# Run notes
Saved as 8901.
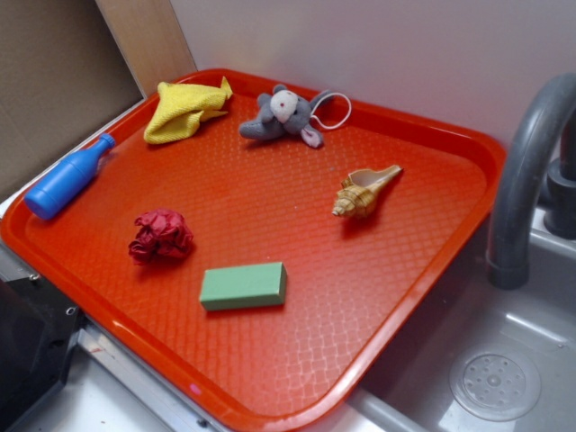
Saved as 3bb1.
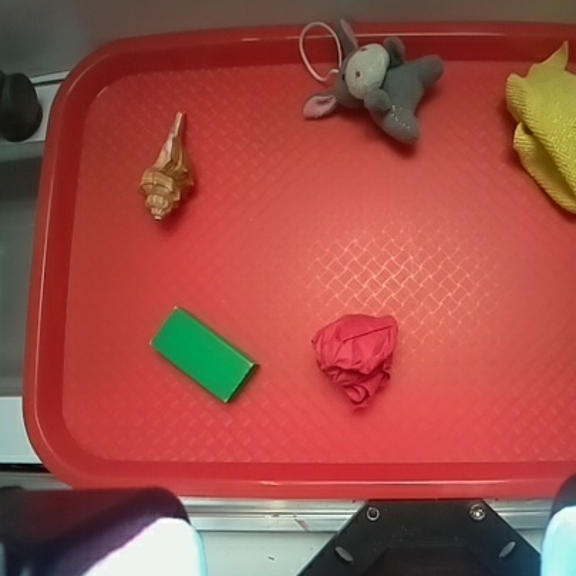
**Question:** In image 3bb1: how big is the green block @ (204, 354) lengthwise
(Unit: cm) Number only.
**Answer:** 6.3

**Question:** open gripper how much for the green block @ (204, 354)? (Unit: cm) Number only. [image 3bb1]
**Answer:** 3.2

